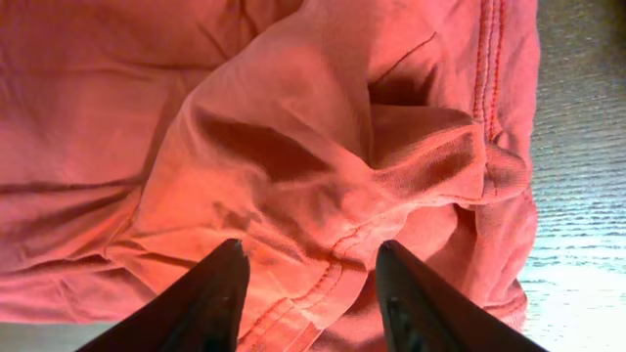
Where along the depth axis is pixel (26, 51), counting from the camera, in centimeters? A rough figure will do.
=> 21 centimeters
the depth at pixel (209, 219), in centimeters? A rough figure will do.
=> 15 centimeters
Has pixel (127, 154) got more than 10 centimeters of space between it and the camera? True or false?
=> true
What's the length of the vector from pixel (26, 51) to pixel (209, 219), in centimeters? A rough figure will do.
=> 19 centimeters
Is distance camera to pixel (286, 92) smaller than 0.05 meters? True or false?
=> false
